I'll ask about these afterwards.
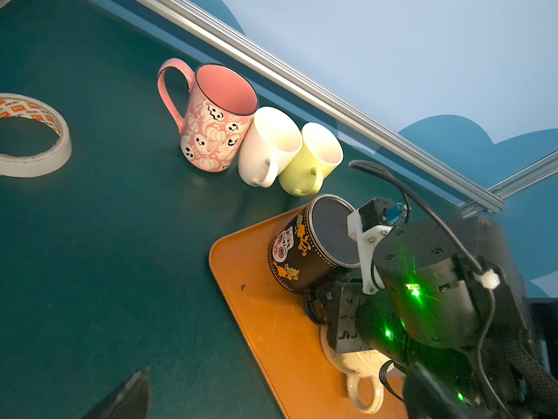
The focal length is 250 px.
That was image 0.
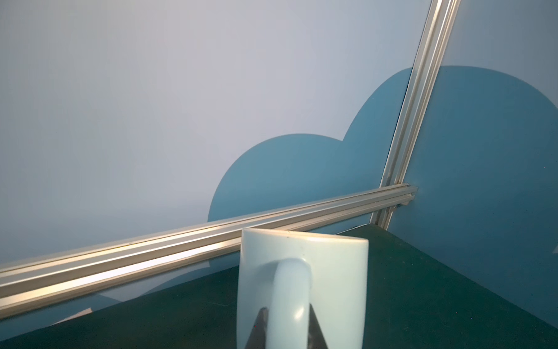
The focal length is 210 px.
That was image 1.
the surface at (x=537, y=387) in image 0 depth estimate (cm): 12.7
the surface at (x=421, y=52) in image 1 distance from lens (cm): 40.8
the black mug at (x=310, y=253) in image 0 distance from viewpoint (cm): 30.8
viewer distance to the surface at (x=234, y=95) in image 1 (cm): 25.8
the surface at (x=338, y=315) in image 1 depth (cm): 9.3
